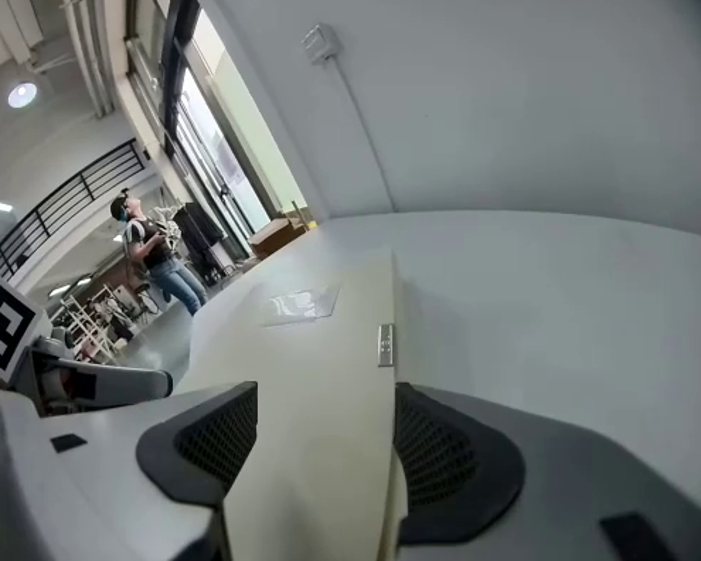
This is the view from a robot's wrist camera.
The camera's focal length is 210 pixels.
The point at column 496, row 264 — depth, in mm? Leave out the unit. 266
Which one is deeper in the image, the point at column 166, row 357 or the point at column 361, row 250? point at column 166, row 357
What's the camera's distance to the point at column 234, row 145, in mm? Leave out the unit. 1329
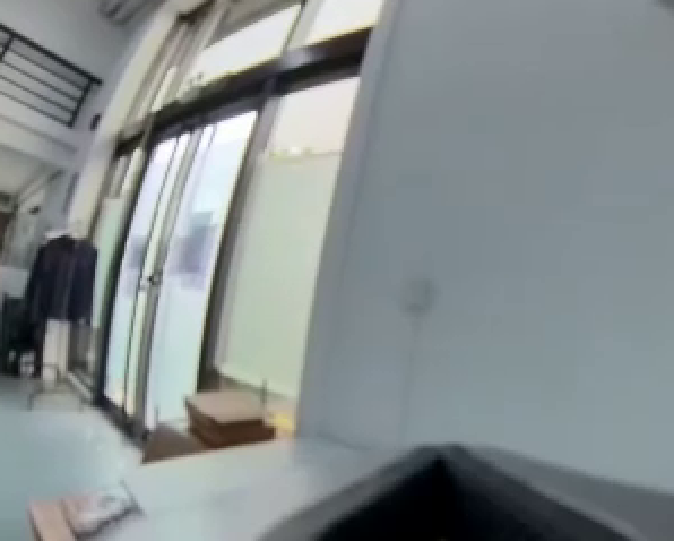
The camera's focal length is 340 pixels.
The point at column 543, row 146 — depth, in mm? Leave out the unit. 834
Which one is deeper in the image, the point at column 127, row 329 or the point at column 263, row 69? point at column 127, row 329
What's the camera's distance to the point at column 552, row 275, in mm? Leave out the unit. 756
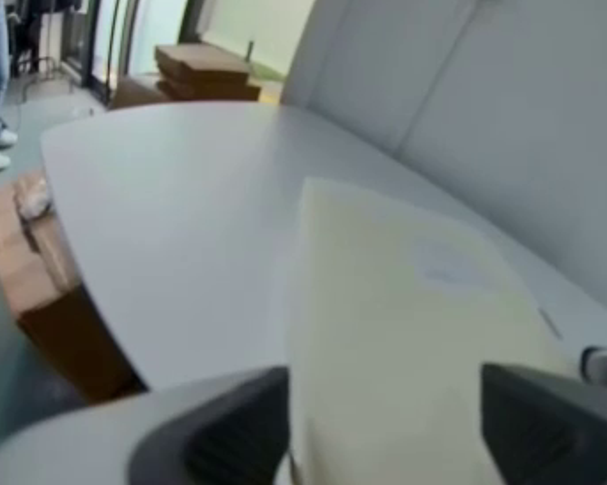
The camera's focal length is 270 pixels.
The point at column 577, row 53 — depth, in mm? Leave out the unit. 287
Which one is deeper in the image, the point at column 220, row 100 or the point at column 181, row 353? point at column 220, row 100
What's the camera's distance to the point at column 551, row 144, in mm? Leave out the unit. 399
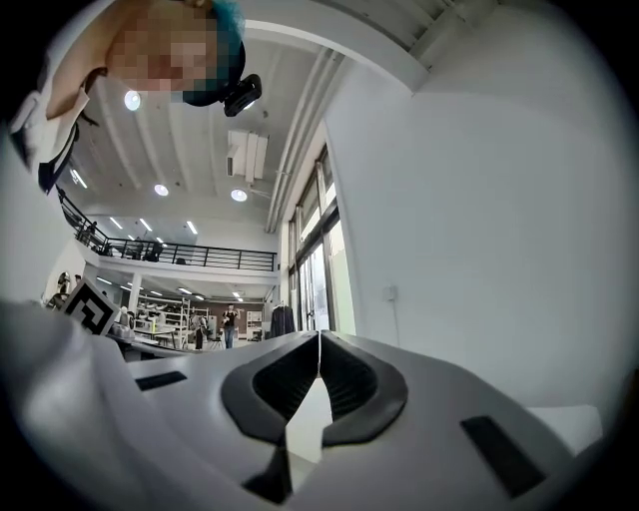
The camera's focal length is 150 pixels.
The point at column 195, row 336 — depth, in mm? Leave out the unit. 3873
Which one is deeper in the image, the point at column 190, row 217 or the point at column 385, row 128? point at column 190, row 217
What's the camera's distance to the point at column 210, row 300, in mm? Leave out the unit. 4967
